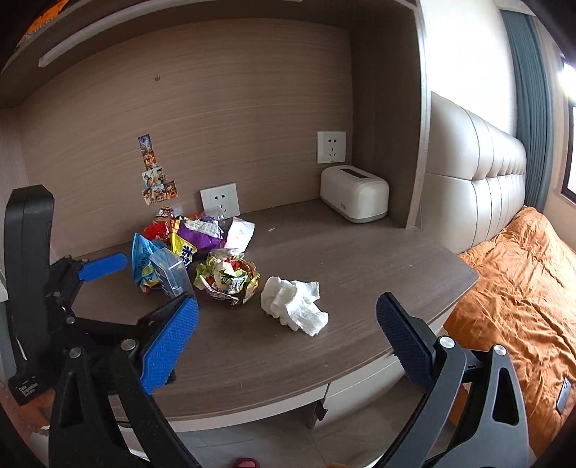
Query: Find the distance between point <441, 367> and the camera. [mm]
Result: I'd say 54 millimeters.
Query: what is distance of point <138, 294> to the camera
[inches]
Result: Its depth is about 12.3 inches.
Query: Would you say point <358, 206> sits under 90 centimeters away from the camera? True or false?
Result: True
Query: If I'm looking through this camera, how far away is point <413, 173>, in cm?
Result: It's about 38.9 centimeters away.
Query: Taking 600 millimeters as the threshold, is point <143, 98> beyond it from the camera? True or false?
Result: False
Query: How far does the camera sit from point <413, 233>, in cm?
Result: Depth: 43.1 centimeters.
